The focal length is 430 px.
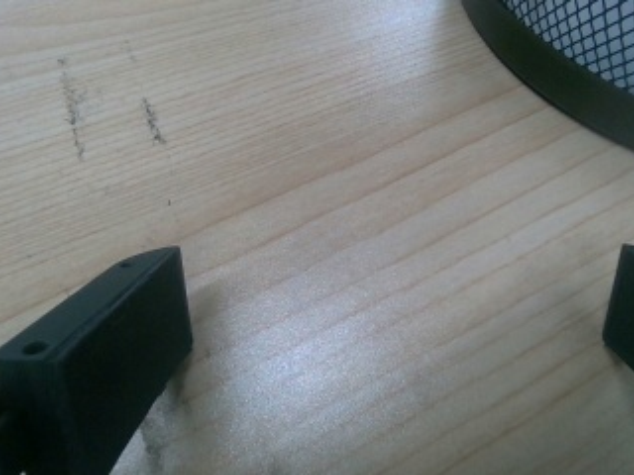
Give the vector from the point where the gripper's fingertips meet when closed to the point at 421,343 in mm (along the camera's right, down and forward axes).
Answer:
(13, 25, 17)

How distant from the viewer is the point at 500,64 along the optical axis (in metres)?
0.176

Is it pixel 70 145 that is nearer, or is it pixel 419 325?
pixel 419 325

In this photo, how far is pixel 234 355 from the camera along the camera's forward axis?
0.131 m

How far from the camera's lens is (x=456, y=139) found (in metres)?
0.161

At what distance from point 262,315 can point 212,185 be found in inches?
2.05

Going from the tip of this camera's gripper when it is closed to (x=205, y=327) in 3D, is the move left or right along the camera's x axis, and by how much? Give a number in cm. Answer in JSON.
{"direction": "left", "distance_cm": 5.3}

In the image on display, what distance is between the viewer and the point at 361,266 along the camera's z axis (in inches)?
5.56

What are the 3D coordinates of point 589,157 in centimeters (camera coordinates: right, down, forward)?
(10.4, -3.1, 15.5)

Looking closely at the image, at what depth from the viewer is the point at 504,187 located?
0.496 ft

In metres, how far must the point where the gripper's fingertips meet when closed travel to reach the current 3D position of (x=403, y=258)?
0.031

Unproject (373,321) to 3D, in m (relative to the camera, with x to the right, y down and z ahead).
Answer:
(0.018, 0.026, 0.133)

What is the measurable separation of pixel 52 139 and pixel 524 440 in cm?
19.1

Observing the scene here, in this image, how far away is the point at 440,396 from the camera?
123mm

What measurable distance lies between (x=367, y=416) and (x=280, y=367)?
0.029 metres

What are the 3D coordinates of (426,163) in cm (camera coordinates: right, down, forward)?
(4.1, -2.8, 15.7)

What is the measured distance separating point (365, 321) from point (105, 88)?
139 mm

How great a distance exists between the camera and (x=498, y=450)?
116 mm

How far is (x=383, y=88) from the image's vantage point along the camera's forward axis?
173mm

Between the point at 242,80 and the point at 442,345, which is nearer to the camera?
the point at 442,345

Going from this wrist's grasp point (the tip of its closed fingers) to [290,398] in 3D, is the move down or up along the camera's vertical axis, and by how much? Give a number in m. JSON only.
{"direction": "down", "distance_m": 0.039}

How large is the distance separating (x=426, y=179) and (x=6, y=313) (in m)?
0.144

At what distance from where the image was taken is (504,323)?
0.428ft

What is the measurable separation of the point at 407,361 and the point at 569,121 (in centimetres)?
11.7
